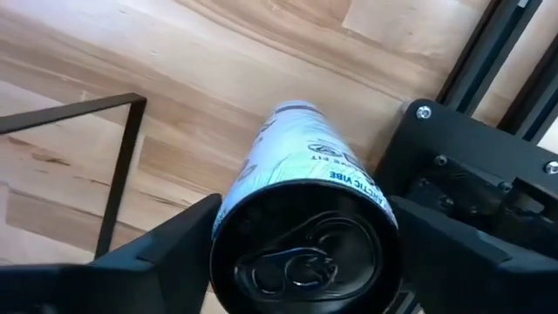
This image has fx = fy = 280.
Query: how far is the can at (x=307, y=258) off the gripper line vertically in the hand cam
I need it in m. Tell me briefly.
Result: 0.003 metres down.
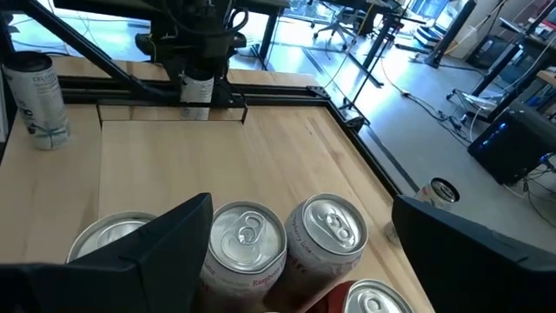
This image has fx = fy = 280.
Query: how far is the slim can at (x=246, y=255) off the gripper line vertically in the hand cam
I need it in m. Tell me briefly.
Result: 0.066 metres down.
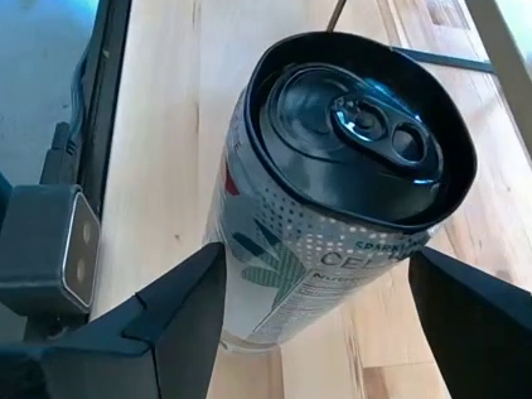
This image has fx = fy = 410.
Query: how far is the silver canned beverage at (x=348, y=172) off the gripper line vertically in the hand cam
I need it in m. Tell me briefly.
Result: 0.028 metres up.
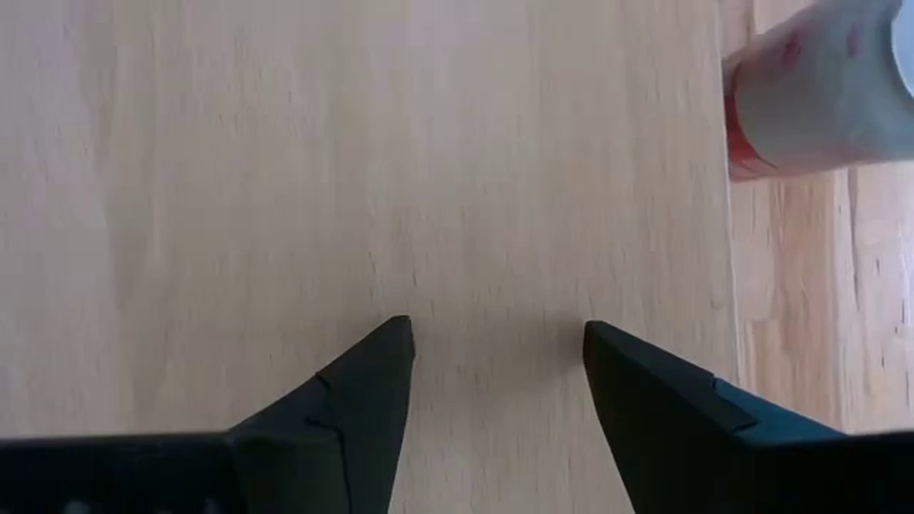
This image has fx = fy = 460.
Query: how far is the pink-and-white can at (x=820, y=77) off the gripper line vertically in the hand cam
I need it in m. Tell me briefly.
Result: 0.058 metres up.
